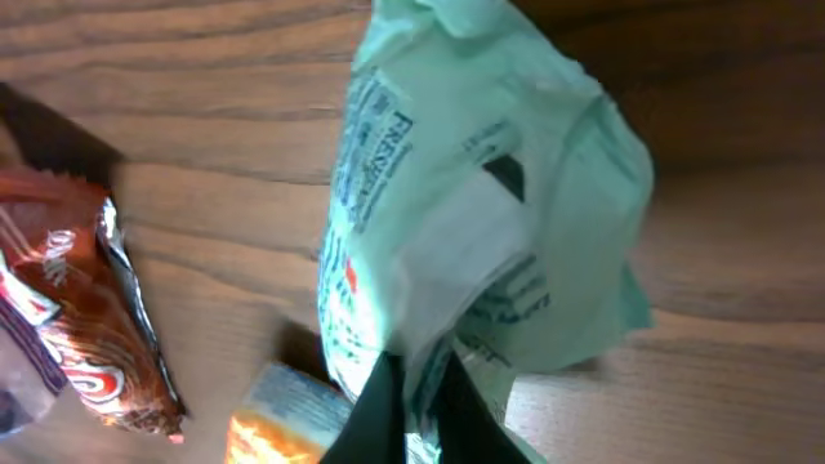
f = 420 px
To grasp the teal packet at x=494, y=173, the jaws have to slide right.
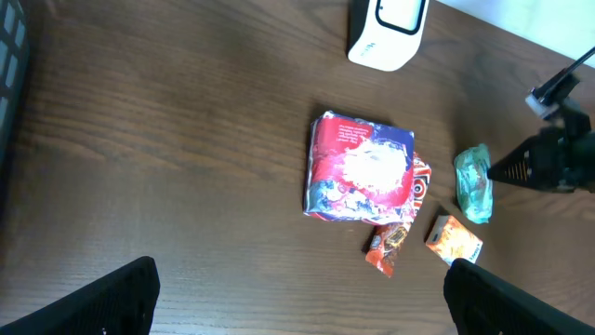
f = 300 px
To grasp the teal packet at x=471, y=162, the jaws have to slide right.
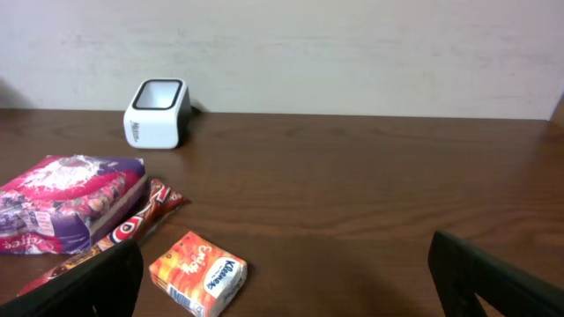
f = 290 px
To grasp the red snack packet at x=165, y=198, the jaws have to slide left.
